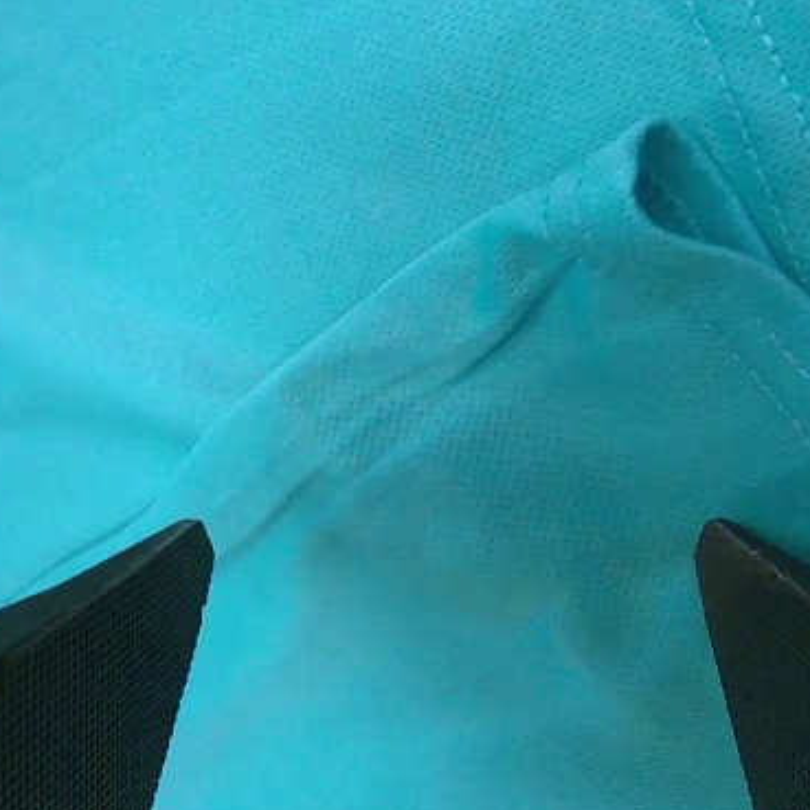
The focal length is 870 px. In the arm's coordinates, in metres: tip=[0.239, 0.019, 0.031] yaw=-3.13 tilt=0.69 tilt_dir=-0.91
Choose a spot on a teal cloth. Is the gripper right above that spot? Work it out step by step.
Teal cloth: pixel (442, 244)
Where the gripper would land: (489, 506)
Error right in the picture ≈ -0.007 m
Error up in the picture ≈ 0.048 m
Picture right, in the arm's axes = (cos(yaw), sin(yaw)) = (cos(-3.13), sin(-3.13)) = (-1.000, -0.012)
Picture up, in the arm's axes = (-sin(yaw), cos(yaw)) = (0.012, -1.000)
Move = error right · picture right + error up · picture up = -0.007 · (-1.000, -0.012) + 0.048 · (0.012, -1.000) = (0.008, -0.048) m
New position = tip + move = (0.239, 0.019) + (0.008, -0.048) = (0.247, -0.029) m
Distance to move = √(0.008² + (-0.048)²) = 0.049 m
Lined up (within 0.02 m)? 0.049 ≥ 0.02, so no
